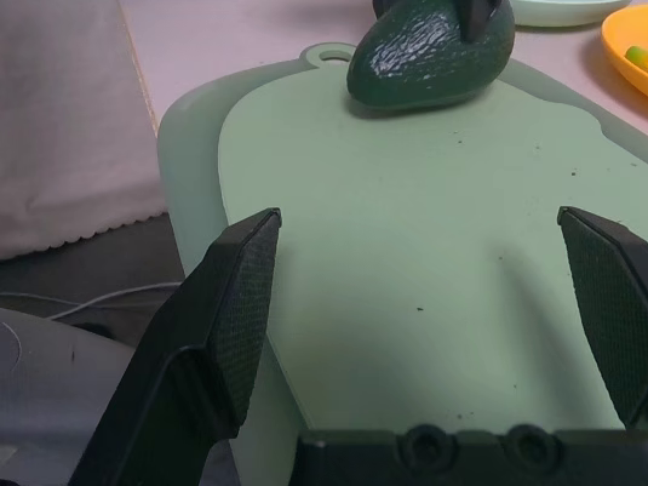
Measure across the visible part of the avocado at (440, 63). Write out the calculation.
Physical span: about 5.7 cm
Edge pixels: (396, 4), (466, 98)
Apparent span = sqrt((466 - 396)^2 + (98 - 4)^2) = 117 px
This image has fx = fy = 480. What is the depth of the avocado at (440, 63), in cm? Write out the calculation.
Depth = focal length * physical span / apparent span = 480 * 5.7 / 117 = 23.4 cm
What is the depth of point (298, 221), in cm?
17.9
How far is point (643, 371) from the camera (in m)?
0.082
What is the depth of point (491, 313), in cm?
15.1
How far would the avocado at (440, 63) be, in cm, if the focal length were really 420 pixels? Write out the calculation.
Depth = focal length * physical span / apparent span = 420 * 5.7 / 117 = 20.5 cm
